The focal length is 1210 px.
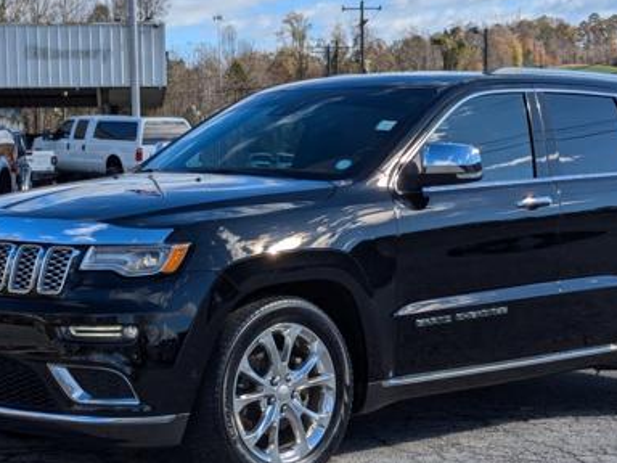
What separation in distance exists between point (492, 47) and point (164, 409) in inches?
2981

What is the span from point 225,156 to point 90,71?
37.6 meters

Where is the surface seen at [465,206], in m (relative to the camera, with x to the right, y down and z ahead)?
(0.75, -0.12, 5.74)

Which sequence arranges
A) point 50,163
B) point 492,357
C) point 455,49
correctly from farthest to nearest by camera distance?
point 455,49 > point 50,163 > point 492,357

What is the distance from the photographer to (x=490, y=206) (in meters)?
5.84

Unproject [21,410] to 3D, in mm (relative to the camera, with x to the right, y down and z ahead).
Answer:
(-1162, 726, 4906)

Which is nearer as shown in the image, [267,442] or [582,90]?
[267,442]

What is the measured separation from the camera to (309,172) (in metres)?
5.68

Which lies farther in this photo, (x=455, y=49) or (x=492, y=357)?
(x=455, y=49)

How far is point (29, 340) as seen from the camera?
480 cm

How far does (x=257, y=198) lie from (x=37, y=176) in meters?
23.9

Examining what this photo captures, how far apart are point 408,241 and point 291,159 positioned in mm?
791

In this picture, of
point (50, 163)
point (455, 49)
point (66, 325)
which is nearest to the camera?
point (66, 325)

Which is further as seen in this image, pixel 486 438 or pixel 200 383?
pixel 486 438

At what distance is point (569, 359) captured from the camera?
625 centimetres

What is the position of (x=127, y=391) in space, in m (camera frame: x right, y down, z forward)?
(-0.71, 0.63, 4.78)

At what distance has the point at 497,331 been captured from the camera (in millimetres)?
5845

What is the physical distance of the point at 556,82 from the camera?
648 cm

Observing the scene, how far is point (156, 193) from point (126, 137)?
84.0 ft

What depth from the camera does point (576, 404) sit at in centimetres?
707

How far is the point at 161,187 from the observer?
5508 millimetres

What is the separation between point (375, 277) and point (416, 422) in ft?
4.69

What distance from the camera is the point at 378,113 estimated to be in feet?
19.6
